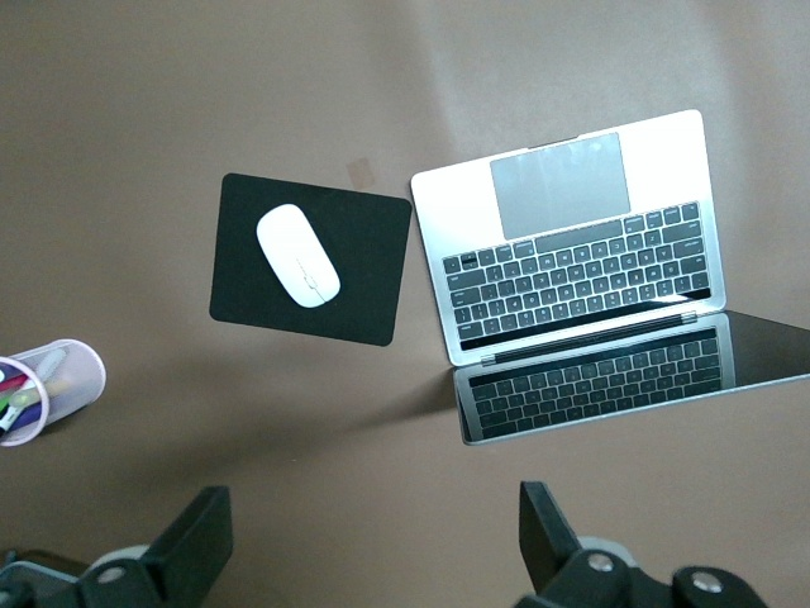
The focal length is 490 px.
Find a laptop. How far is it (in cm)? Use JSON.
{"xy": [572, 243], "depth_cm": 51.4}
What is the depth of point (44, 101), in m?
0.52
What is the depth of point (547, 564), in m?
0.12
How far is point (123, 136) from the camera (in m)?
0.52
